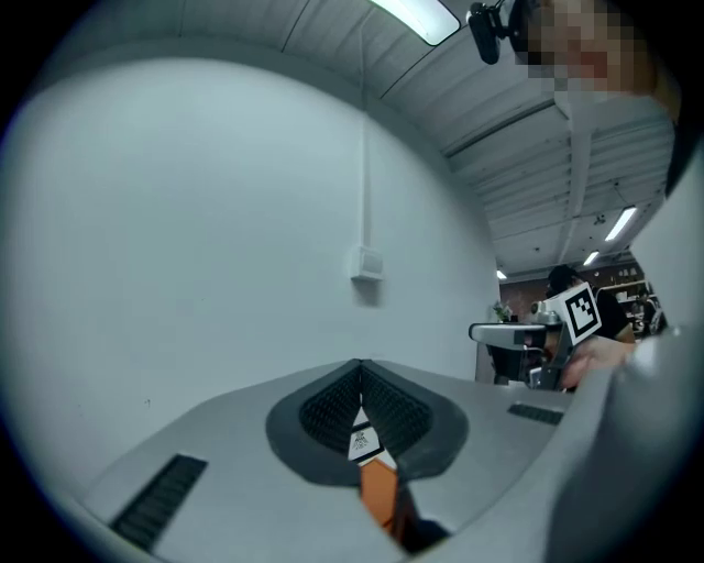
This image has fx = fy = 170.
Could you tell me how far apart the point at (428, 319) and the point at (481, 267) really are?
37.5 inches

Please report the distance between the lens and the point at (428, 319).
25.3 inches

What is the depth value of the point at (278, 194)?
15.0 inches

Find the distance between the point at (285, 136) and the point at (272, 300).
19.8 inches

What distance separates the point at (482, 272) from the point at (278, 194)?
59.3 inches

